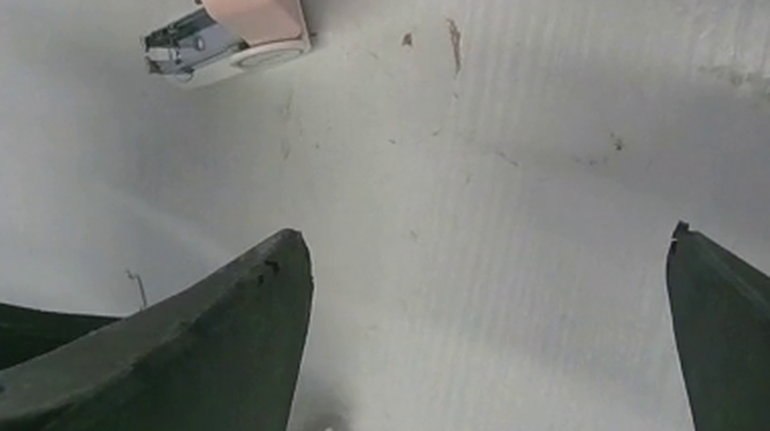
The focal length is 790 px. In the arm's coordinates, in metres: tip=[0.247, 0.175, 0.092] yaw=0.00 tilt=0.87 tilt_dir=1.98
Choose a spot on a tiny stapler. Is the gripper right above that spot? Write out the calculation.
Tiny stapler: at (248, 23)
Where the gripper would land: (610, 192)
Gap right in the image ≈ -0.083 m
Gap up in the image ≈ 0.046 m
Image right, in the arm's axes = (cos(yaw), sin(yaw)) = (cos(0.00), sin(0.00)) = (1.000, 0.000)
Image up, in the arm's axes = (-sin(yaw), cos(yaw)) = (0.000, 1.000)
Move = gap right × image right + gap up × image up = -0.083 × (1.000, 0.000) + 0.046 × (0.000, 1.000) = (-0.083, 0.046) m
Target = tip + move = (0.247, 0.175) + (-0.083, 0.046) = (0.164, 0.221) m
Length of the move = √((-0.083)² + 0.046²) = 0.095 m
Lined up (within 0.02 m)? 0.095 ≥ 0.02, so no
